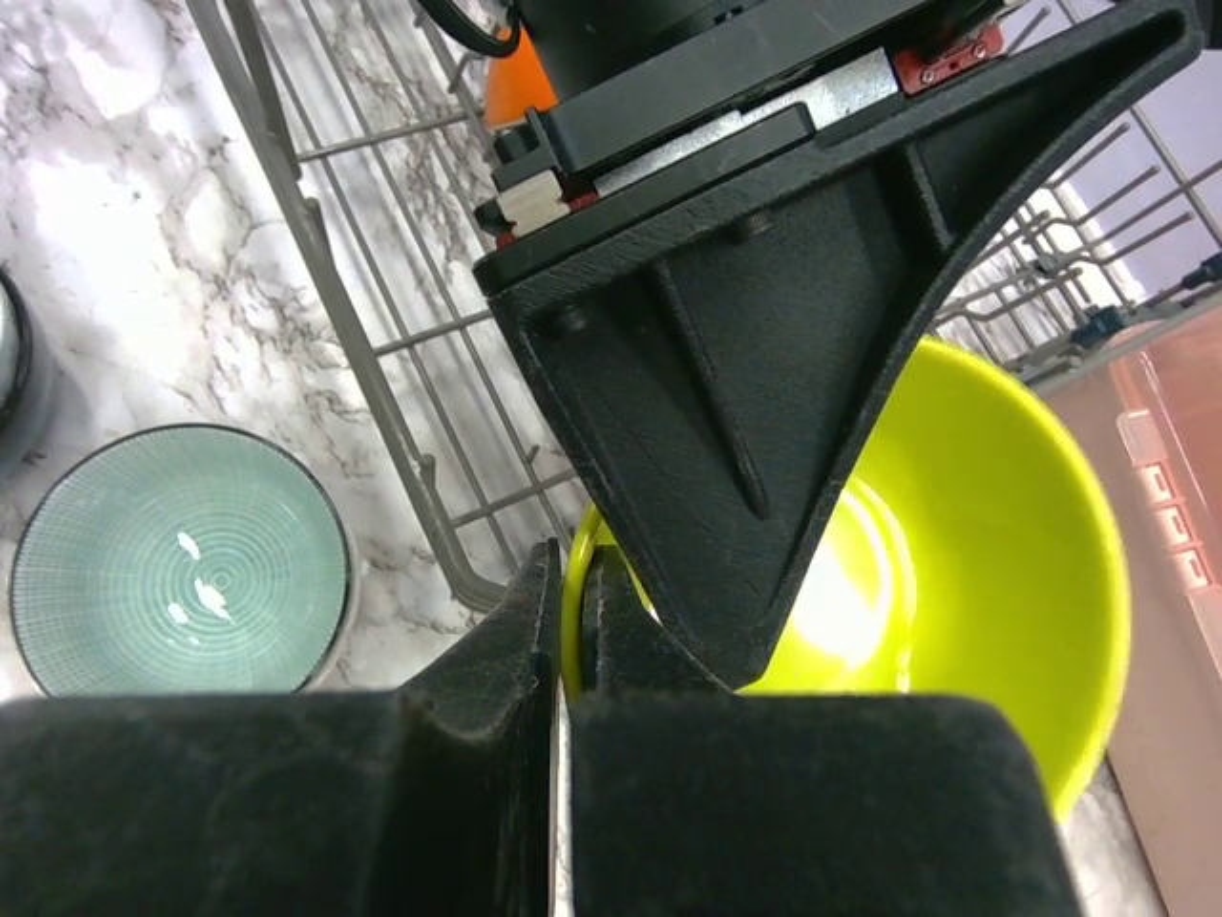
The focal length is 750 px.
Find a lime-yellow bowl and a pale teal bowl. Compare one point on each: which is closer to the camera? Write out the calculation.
Lime-yellow bowl: at (969, 574), depth ≈ 17.0 cm
Pale teal bowl: at (184, 562), depth ≈ 28.9 cm
Comparison: 17.0 < 28.9
Answer: lime-yellow bowl
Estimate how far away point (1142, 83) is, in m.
0.097
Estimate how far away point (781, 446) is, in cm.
12.0
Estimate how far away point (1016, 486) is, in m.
0.154
